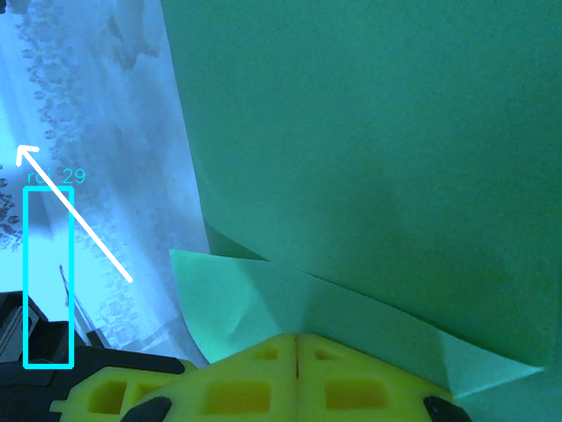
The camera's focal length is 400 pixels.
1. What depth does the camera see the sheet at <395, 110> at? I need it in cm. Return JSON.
{"estimate_cm": 5.8}
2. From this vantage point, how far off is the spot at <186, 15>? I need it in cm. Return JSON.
{"estimate_cm": 10.1}
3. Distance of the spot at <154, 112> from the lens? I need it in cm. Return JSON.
{"estimate_cm": 13.7}
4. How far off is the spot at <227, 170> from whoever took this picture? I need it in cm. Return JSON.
{"estimate_cm": 10.5}
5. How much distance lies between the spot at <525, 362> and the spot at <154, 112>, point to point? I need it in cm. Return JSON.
{"estimate_cm": 12.6}
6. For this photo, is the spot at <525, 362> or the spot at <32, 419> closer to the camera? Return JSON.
{"estimate": "spot at <525, 362>"}
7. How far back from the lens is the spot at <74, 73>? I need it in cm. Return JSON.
{"estimate_cm": 22.2}
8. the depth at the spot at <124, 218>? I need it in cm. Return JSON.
{"estimate_cm": 21.5}
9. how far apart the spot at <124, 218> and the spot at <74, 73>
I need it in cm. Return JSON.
{"estimate_cm": 8.7}
